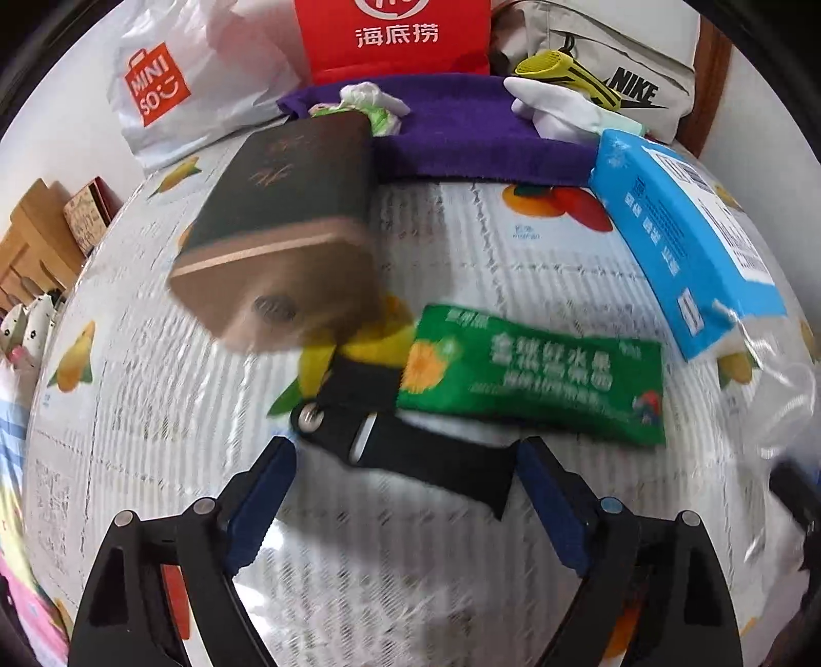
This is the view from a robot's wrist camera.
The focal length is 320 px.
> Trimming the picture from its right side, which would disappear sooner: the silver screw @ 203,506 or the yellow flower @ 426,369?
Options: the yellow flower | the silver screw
the yellow flower
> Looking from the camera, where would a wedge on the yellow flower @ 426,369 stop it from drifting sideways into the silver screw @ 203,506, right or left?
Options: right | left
left
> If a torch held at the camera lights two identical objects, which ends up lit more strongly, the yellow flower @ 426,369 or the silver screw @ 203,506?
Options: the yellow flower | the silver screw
the silver screw
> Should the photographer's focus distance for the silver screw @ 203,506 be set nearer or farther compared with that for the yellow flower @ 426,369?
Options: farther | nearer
nearer
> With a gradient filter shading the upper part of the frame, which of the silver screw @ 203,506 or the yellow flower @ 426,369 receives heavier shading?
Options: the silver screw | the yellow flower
the yellow flower
